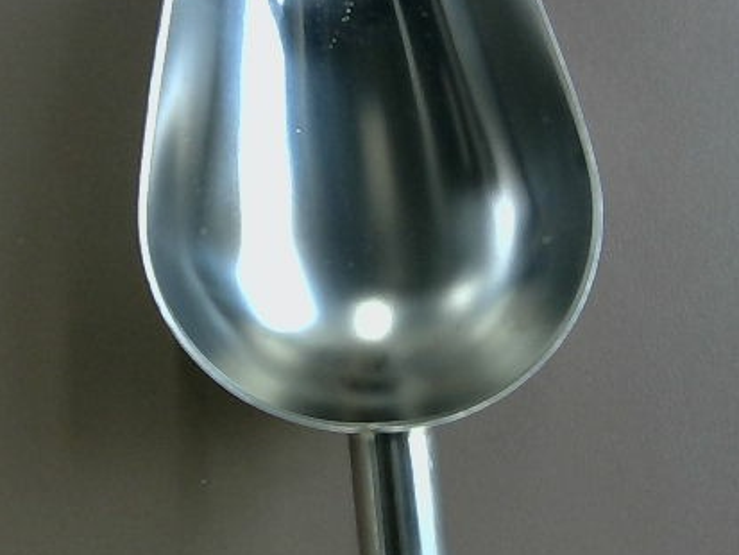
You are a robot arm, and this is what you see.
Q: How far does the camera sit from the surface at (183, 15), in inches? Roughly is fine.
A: 7 inches
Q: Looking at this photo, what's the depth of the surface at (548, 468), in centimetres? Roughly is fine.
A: 21 centimetres
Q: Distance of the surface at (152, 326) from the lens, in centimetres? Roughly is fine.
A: 21 centimetres
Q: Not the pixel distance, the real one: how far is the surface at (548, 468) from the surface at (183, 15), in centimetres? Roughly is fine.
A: 14 centimetres
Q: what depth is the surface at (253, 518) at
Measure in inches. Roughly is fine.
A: 8 inches
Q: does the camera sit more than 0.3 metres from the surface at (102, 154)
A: no
